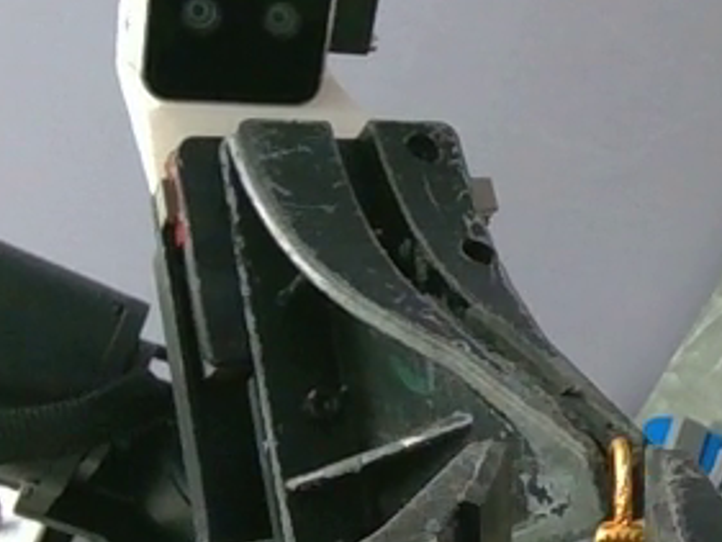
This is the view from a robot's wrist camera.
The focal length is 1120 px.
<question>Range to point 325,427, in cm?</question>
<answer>22.9</answer>
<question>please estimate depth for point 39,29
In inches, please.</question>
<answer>29.1</answer>
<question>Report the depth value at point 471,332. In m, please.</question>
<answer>0.208</answer>
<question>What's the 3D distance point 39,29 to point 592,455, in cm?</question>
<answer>63.9</answer>
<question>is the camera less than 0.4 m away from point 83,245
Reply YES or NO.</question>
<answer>NO</answer>
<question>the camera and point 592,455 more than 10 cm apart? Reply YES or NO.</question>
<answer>YES</answer>
